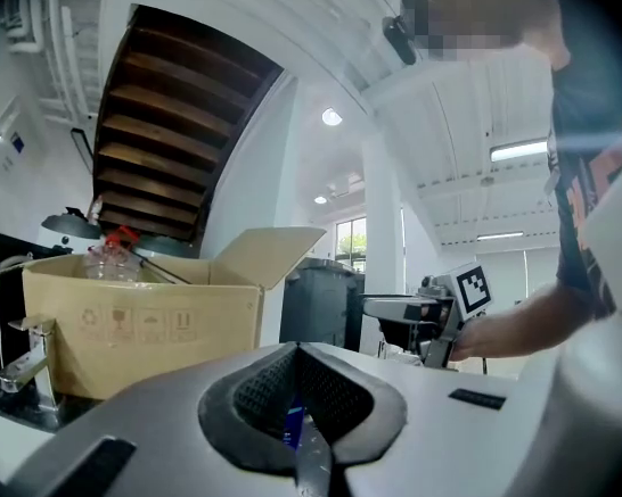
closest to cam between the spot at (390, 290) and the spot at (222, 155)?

The spot at (390, 290)

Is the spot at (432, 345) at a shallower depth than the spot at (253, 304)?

Yep

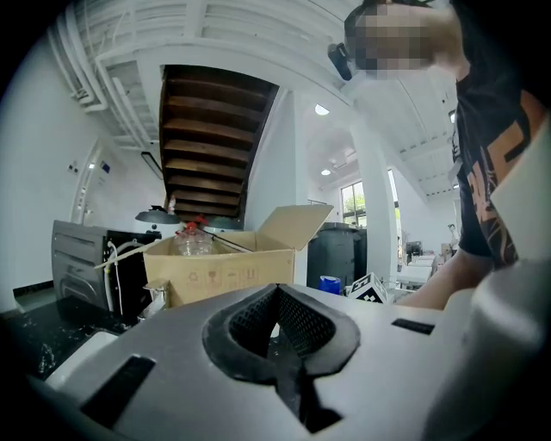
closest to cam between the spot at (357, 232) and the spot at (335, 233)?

The spot at (335, 233)

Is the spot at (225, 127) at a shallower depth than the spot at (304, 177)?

Nope

